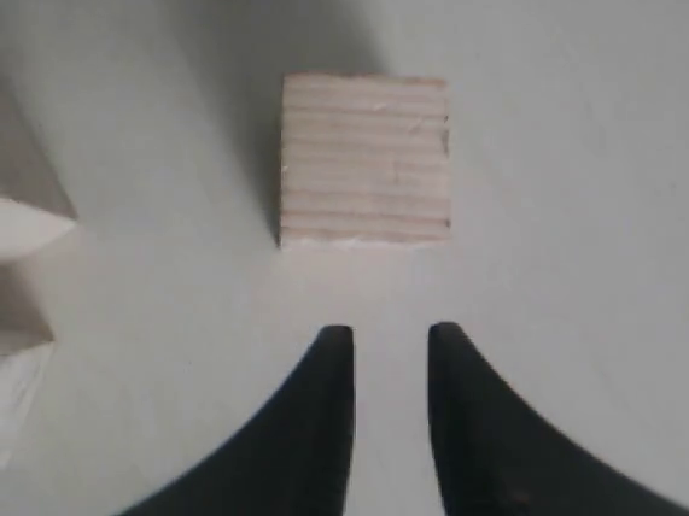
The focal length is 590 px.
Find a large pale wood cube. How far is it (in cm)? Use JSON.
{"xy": [36, 209], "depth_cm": 16.5}
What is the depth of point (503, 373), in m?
0.225
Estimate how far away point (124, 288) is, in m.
0.204
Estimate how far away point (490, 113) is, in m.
0.236
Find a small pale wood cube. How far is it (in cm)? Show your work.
Pixel: (366, 160)
Endpoints: (365, 76), (365, 245)
Size in the image = 245 - 76 = 169 px
Actual size ~ 5.0 cm
Distance = focal length * actual size / size in the image = 590 * 5.0 / 169 = 17.5 cm
